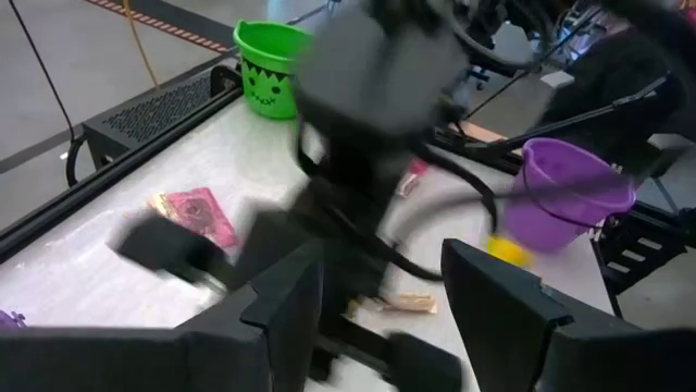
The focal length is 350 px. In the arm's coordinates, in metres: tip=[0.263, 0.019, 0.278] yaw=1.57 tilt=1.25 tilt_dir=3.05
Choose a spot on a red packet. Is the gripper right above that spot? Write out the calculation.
Red packet: pixel (189, 207)
Going straight down, the gripper lands at: (322, 385)
Error right in the image: about -0.160 m
Error up in the image: about 0.278 m
Image right, in the arm's axes = (cos(yaw), sin(yaw)) = (cos(1.57), sin(1.57)) = (0.001, 1.000)
Image up, in the arm's axes = (-sin(yaw), cos(yaw)) = (-1.000, 0.001)
Move = error right * image right + error up * image up = -0.160 * (0.001, 1.000) + 0.278 * (-1.000, 0.001) = (-0.278, -0.160) m
New position = tip + move = (0.263, 0.019) + (-0.278, -0.160) = (-0.015, -0.141) m
Distance to move = sqrt((-0.278)^2 + (-0.160)^2) = 0.321 m
Lined up (within 0.02 m)? 0.321 >= 0.02, so no
